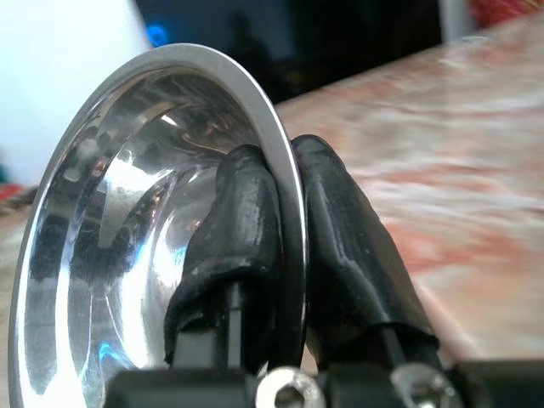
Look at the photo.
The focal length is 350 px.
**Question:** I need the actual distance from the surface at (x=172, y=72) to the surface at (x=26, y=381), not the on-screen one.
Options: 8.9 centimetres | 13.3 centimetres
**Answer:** 13.3 centimetres

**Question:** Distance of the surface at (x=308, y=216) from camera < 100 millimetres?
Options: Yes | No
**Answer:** Yes

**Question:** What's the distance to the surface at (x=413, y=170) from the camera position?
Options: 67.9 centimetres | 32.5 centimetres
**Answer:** 32.5 centimetres

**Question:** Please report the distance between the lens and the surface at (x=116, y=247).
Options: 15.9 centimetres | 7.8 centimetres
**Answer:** 15.9 centimetres

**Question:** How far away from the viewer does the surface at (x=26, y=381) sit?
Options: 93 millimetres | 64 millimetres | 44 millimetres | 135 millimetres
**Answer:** 135 millimetres

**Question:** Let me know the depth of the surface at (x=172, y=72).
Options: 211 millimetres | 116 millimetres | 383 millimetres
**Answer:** 116 millimetres

